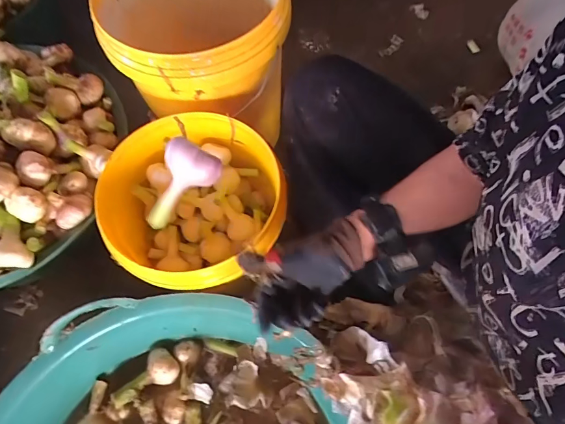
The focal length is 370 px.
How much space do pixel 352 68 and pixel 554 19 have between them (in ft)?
1.90

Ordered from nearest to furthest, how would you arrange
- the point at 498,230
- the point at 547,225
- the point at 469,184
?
the point at 547,225 → the point at 498,230 → the point at 469,184

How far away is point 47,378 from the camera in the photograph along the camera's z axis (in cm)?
52.6

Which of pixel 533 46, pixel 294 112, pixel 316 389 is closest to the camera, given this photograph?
pixel 294 112

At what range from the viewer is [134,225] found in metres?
0.59

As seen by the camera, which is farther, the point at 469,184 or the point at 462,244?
the point at 462,244

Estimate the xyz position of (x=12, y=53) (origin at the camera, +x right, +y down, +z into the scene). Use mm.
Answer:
(-492, -289, 677)

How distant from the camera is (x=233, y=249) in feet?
2.10

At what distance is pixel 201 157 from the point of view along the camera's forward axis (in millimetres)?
357

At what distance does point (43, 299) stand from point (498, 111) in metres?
0.81

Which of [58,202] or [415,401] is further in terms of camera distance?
[58,202]

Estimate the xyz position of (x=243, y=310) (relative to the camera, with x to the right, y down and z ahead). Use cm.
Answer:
(-5.8, 14.8, 55.3)

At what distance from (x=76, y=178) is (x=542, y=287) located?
0.64 m

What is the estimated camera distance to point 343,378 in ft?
1.59

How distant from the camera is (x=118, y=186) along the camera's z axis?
0.55 meters

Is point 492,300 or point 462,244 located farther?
point 462,244

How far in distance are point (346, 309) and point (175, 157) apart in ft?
1.19

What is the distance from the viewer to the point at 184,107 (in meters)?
0.62

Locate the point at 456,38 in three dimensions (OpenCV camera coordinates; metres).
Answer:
(0.521, -0.520, 1.105)

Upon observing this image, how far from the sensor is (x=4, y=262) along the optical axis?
530mm

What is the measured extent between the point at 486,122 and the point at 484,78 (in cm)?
66.0

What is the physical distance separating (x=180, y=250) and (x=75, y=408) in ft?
0.94

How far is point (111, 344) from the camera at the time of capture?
0.56m
